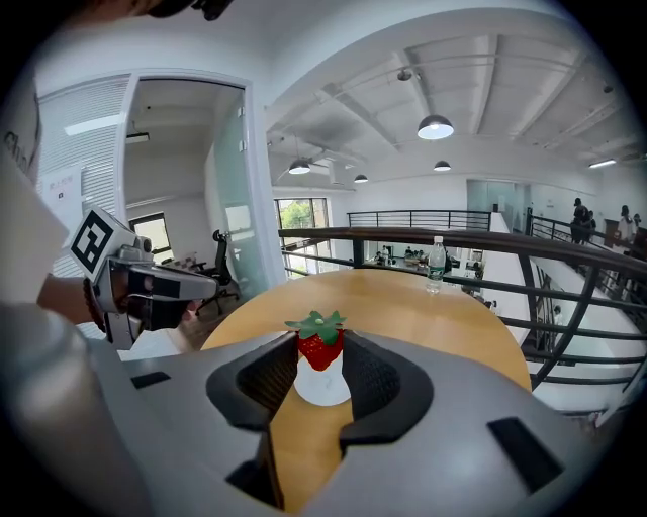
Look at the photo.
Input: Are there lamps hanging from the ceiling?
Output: Yes, lamps are hanging from the ceiling.
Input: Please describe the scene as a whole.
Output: A gripper with black fingers is positioned at a red strawberry-shaped object with a green top, with a round wooden table beyond it holding a clear bottle. A hand holding another device with a black-and-white square marker is visible on the left. Behind the table are dark railings, a white interior with hanging lamps, and a glass-walled room with an office chair.
Input: Estimate the camera's range to the point at (x=286, y=130). Use a full sentence.
Output: The photo places the point at (x=286, y=130) at a depth of 3.34 meters.
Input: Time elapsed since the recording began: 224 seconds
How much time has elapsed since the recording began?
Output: 224 seconds
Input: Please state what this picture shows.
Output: The picture shows a gripper with black fingers at a strawberry-shaped object above a round wooden table, in a bright indoor space with railings.
